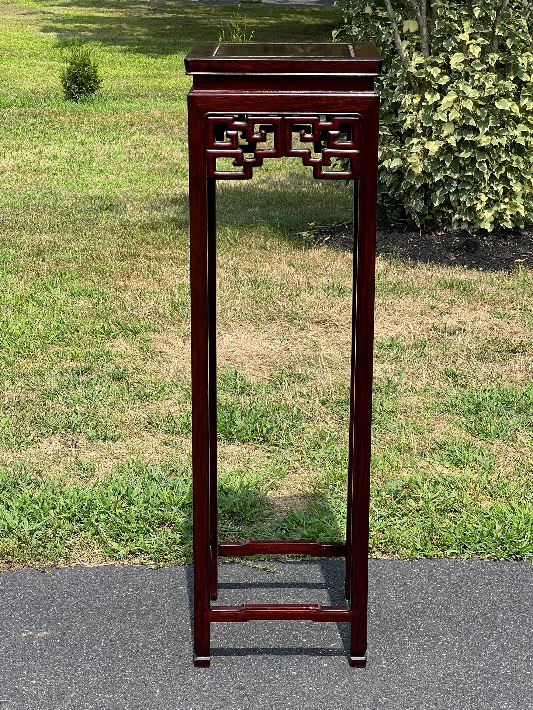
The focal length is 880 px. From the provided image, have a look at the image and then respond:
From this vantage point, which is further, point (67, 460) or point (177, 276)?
point (177, 276)

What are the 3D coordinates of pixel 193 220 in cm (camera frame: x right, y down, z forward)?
(-19, -35, 228)

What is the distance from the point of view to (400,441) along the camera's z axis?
3.85 meters

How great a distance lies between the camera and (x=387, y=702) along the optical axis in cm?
238

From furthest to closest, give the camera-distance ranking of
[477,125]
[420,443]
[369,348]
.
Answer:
[477,125]
[420,443]
[369,348]

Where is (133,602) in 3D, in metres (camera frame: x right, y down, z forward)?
(-0.43, 0.79, 2.82)

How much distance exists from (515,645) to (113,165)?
301 inches

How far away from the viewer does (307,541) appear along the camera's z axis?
2920 millimetres

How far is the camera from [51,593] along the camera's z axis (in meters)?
2.87

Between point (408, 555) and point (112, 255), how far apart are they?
3.88 metres

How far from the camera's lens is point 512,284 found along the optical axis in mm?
5664

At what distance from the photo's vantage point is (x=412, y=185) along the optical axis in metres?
6.21

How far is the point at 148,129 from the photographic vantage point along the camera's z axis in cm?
1091

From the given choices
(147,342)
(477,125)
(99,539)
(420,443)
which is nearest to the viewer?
(99,539)

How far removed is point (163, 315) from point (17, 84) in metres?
9.97

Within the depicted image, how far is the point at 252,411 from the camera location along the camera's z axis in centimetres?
408

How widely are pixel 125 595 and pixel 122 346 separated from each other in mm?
2209

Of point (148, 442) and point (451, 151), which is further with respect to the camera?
point (451, 151)

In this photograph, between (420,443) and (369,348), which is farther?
(420,443)

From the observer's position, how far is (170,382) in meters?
4.47

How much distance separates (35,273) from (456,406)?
3168 mm

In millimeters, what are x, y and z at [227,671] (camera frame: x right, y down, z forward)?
(-113, 906, 2523)

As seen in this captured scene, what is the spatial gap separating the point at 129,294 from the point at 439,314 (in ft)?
6.36
